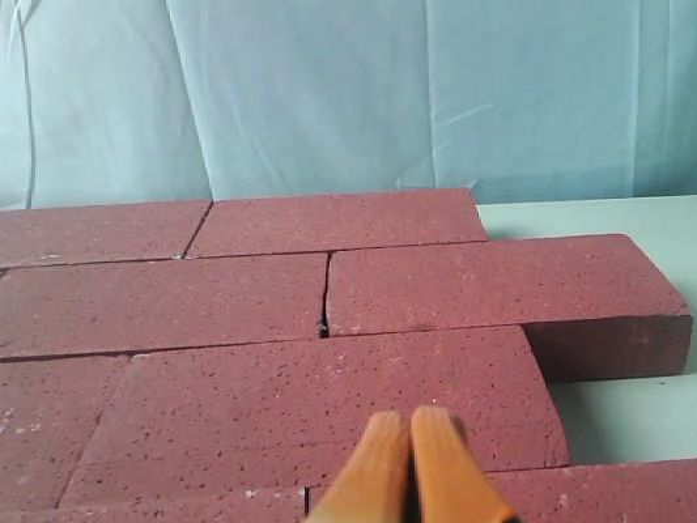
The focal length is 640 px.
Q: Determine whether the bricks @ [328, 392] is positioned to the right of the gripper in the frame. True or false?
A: False
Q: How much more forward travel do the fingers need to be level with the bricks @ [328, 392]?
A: About 208mm
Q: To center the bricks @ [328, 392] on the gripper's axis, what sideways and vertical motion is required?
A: Left 45mm; down 105mm
